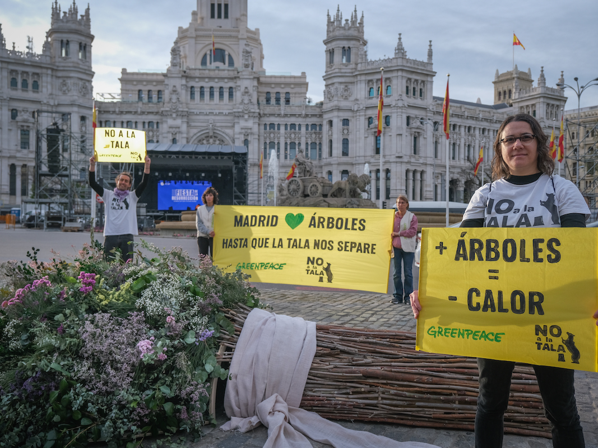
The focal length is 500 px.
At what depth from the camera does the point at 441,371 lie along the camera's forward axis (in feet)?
11.5

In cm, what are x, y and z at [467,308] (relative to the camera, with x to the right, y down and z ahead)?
(90, 45, 264)

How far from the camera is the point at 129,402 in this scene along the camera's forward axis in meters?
3.11

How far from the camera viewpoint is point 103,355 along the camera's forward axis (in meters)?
3.19

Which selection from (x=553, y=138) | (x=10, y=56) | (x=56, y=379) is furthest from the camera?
(x=10, y=56)

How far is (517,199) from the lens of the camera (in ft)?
8.28

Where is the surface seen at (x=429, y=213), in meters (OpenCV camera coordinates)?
(7.14, -0.60, 27.28)

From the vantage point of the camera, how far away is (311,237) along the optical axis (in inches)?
284

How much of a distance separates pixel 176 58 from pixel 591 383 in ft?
253

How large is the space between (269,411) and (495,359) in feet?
5.19

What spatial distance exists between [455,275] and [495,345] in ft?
1.34

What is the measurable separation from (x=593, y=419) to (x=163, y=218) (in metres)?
38.1

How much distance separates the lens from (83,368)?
3117mm

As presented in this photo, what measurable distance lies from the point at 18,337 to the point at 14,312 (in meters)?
0.19

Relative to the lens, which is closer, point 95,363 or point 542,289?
point 542,289

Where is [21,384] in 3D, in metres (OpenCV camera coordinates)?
(-1.75, 1.01, 3.17)

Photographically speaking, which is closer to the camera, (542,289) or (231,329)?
(542,289)

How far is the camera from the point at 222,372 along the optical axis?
11.0 feet

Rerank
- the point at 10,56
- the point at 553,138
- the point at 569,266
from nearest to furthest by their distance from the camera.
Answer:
the point at 569,266 → the point at 553,138 → the point at 10,56

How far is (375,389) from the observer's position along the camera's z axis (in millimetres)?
3487

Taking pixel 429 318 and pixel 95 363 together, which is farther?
pixel 95 363

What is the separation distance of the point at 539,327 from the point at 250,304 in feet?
7.41

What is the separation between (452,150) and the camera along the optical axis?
261 ft
